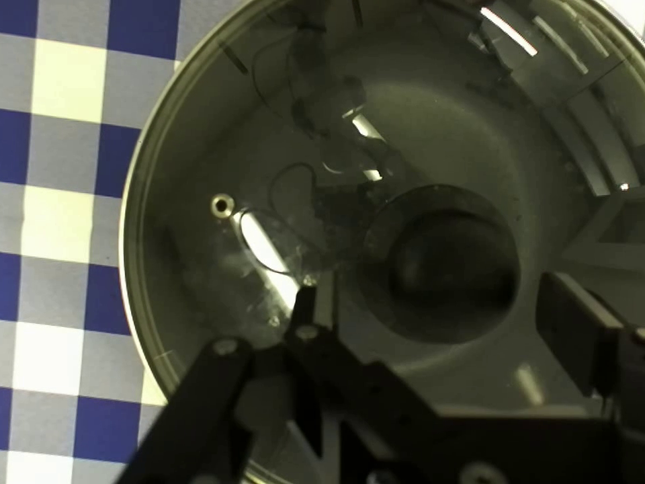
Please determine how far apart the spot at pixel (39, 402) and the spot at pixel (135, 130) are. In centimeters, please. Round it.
19 cm
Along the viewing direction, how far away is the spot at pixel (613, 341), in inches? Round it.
5 in
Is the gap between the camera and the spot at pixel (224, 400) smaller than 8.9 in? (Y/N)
Y
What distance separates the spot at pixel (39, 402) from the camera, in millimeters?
329 mm
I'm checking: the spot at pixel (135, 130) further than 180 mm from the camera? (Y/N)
Y
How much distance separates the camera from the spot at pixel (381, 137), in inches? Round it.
11 in
